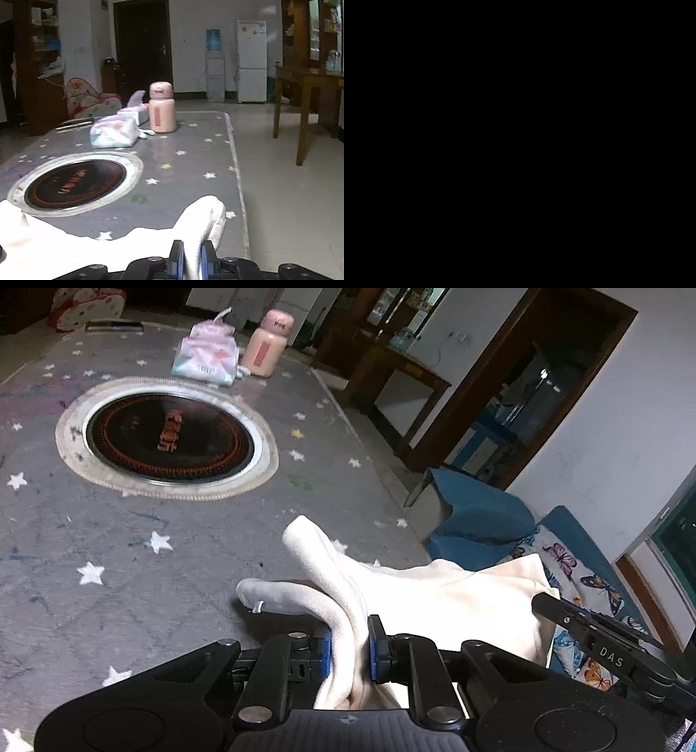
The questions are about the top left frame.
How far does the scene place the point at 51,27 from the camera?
379.1 cm

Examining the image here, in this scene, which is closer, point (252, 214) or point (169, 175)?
point (169, 175)

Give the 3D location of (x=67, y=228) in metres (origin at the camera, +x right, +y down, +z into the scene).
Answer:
(-0.170, 0.135, 0.387)

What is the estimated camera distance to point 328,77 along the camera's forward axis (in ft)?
5.957

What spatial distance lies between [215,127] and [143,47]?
14.280 ft

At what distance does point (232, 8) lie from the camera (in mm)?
4361

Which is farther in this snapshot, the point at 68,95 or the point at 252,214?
the point at 68,95

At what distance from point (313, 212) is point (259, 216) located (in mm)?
357

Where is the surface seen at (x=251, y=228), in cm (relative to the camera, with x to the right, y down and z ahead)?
(43.9, 48.4, 137.9)

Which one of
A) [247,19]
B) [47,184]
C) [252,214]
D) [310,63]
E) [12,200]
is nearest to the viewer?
[12,200]

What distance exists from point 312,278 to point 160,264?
0.179ft

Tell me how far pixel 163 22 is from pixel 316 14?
2.655 metres

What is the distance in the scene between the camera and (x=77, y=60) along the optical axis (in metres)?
4.105

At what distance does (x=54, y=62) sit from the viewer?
3955 millimetres

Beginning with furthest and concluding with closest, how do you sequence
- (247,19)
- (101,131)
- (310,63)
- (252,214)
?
(247,19) > (310,63) > (252,214) > (101,131)

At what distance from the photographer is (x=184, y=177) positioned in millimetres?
528

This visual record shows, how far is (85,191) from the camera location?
1.680 feet

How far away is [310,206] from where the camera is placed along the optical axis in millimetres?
1508

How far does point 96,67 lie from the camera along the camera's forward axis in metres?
4.214

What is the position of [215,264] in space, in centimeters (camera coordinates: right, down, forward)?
(1.7, 4.8, 9.4)

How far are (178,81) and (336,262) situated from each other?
4277 millimetres

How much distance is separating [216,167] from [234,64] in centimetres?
437.6

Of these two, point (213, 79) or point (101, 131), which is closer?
point (101, 131)
